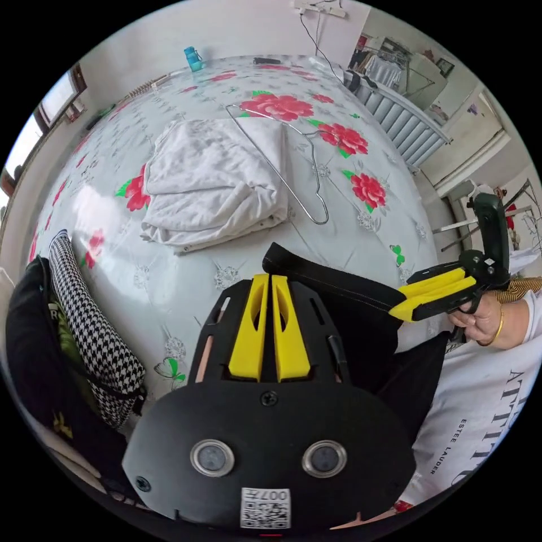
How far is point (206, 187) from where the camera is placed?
0.164 meters

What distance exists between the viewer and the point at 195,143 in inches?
7.36

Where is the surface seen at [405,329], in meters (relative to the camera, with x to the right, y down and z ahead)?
(0.194, 0.079, 0.174)

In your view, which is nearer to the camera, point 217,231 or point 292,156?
point 217,231

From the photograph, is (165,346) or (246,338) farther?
(165,346)

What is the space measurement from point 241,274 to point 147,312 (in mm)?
138

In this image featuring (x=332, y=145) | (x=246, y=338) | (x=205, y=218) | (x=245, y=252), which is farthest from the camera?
(x=332, y=145)

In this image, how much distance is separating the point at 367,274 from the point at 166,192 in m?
0.281

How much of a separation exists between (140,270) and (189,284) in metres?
0.085

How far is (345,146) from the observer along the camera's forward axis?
0.756 feet

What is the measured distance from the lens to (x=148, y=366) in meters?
0.152

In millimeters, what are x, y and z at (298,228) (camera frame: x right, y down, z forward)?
(32, -58, 190)

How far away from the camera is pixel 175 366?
0.508ft

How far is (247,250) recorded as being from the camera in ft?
0.597

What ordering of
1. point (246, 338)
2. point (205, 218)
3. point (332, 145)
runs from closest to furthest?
point (246, 338), point (205, 218), point (332, 145)

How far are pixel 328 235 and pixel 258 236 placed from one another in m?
0.089

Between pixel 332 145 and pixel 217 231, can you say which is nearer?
pixel 217 231

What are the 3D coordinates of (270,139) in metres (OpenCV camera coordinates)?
(-0.003, -0.207, 0.190)

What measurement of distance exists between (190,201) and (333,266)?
0.187 meters

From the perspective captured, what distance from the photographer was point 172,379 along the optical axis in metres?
0.151

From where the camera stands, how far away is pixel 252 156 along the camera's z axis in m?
0.169

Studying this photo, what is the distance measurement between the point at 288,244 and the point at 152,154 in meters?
0.309

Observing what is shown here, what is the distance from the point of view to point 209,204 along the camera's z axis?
0.149 metres
